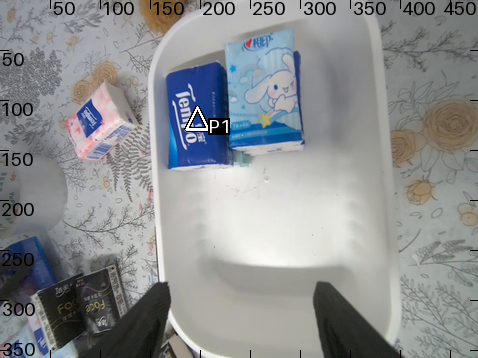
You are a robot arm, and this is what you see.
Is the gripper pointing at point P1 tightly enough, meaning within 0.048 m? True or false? false
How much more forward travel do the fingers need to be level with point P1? approximately 0.090 m
